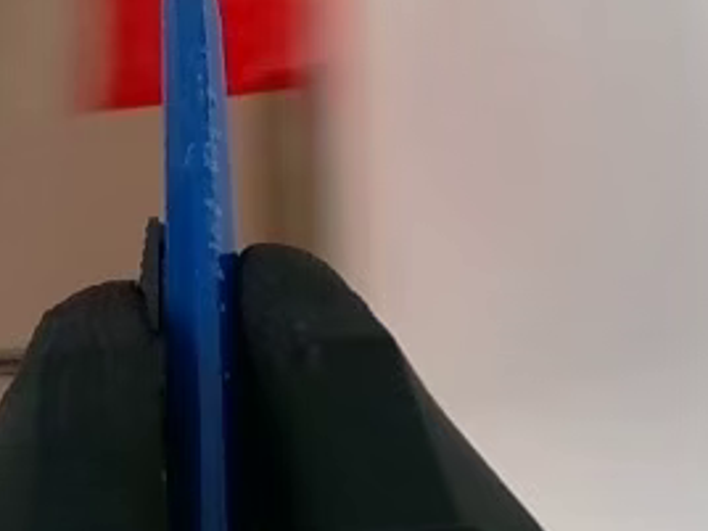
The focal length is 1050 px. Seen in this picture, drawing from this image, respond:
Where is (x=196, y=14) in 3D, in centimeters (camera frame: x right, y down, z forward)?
(-1.6, -2.5, 10.4)

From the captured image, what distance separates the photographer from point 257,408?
72 millimetres

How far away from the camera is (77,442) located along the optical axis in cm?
6.4

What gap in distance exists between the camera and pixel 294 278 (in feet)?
0.26

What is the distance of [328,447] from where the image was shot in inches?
2.53

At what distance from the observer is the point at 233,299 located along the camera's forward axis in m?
0.08

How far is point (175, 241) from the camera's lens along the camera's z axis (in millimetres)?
82

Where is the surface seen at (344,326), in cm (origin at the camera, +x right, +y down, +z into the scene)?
(-0.1, 0.4, 7.6)

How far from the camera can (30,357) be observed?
72 mm

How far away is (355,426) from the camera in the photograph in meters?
0.07

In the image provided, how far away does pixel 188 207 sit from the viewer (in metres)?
0.09

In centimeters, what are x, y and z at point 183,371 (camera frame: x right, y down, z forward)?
(-1.2, 0.8, 7.5)
